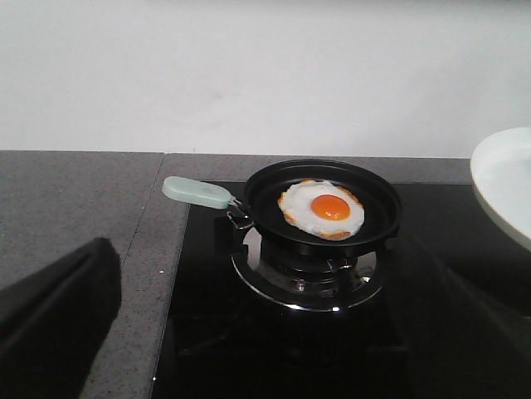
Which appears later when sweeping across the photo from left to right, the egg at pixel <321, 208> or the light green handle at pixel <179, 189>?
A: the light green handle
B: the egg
B: the egg
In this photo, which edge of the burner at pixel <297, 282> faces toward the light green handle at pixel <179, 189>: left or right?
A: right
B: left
B: left
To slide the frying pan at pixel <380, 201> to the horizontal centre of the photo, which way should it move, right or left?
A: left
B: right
A: left
